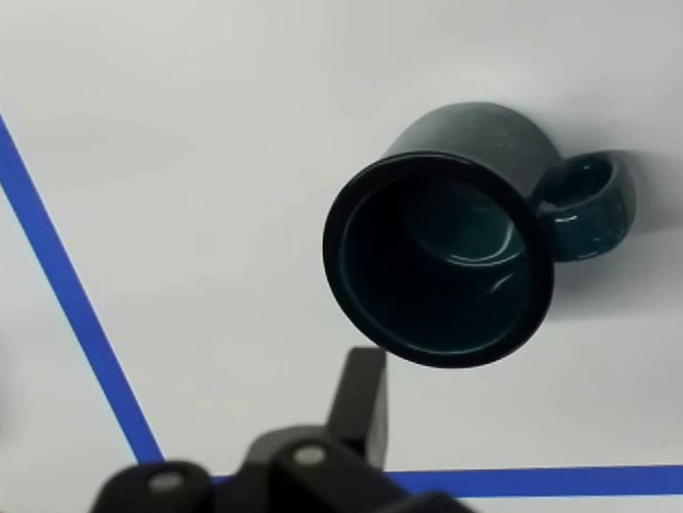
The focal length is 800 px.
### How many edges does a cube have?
12 edges

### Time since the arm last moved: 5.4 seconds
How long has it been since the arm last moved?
5.4 seconds

### How far away from the viewer does the white table at <199, 86> sit in centimetres?
44.9 centimetres

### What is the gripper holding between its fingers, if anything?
Nothing

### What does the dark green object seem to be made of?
It seems to be made of glazed ceramic.

### distance from camera to the cup at <475, 136> in centimetres?
34.7 centimetres

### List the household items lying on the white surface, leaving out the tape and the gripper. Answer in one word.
Mug

